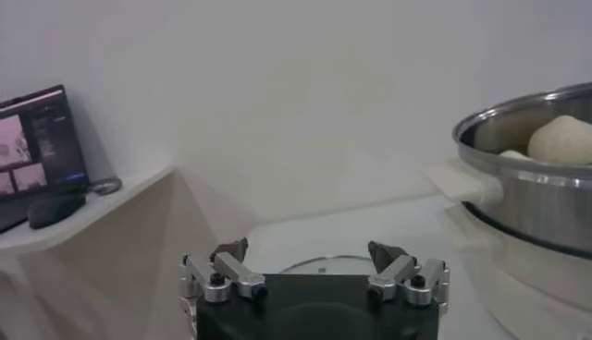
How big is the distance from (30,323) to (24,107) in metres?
0.746

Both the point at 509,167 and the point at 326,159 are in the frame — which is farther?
the point at 326,159

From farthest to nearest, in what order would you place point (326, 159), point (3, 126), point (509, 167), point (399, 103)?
point (3, 126)
point (326, 159)
point (399, 103)
point (509, 167)

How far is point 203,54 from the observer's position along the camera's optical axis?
2.253 ft

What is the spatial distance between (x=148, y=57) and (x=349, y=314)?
0.762 m

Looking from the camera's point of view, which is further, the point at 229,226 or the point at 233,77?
the point at 229,226

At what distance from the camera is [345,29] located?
623mm

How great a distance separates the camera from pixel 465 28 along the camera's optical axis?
0.581 m

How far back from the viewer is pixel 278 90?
68.1 cm

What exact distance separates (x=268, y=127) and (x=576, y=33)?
2.001ft

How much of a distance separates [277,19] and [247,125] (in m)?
0.237

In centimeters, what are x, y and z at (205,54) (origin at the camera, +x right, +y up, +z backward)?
(-20.8, 26.4, -68.6)

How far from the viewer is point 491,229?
0.948ft

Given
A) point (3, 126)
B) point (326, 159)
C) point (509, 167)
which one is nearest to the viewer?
point (509, 167)

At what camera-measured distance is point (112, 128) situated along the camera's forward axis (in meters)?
0.777

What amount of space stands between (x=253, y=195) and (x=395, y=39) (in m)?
0.475

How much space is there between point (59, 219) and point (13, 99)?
45.6 cm

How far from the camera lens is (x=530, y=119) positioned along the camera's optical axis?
1.306 feet

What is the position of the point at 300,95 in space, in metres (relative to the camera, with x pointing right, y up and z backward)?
(0.006, 0.169, -0.677)

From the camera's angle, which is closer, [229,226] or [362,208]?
[362,208]

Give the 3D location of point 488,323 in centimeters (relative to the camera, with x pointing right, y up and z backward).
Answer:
(22.9, -18.2, -36.0)

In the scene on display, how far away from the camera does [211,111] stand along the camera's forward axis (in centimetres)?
72.1

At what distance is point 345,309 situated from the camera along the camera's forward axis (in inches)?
5.49
